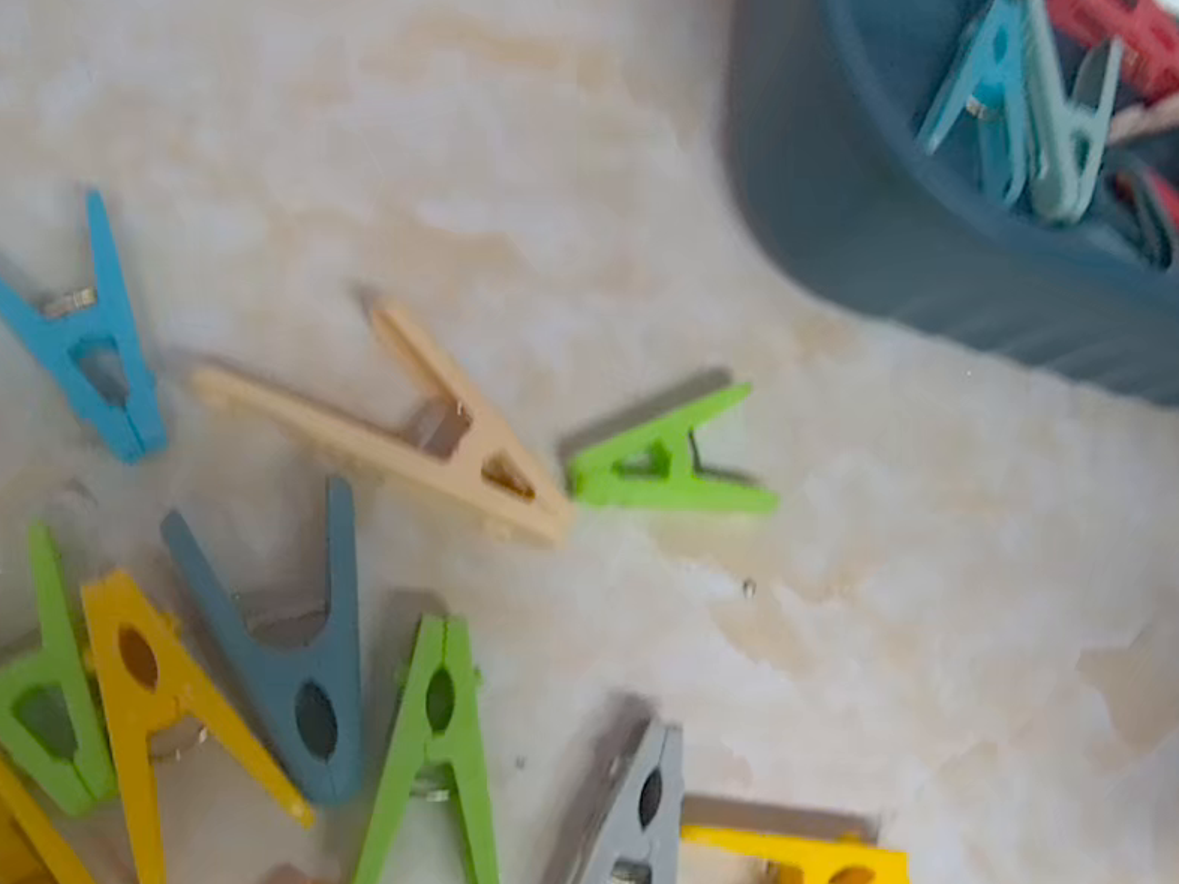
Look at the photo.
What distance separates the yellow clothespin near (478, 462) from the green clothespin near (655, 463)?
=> 1.7 inches
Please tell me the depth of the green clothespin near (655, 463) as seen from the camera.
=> 9.0 inches
